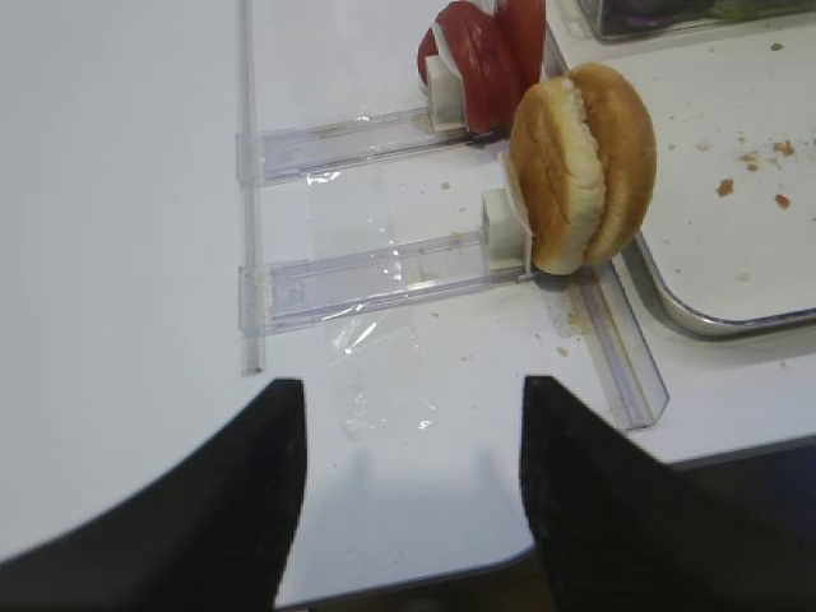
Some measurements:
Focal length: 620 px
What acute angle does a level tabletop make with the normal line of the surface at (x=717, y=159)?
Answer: Approx. 90°
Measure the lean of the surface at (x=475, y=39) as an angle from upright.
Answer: Approx. 74°
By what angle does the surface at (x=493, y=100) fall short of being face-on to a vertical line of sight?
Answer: Approx. 75°
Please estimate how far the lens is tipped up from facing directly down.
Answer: Approx. 31°
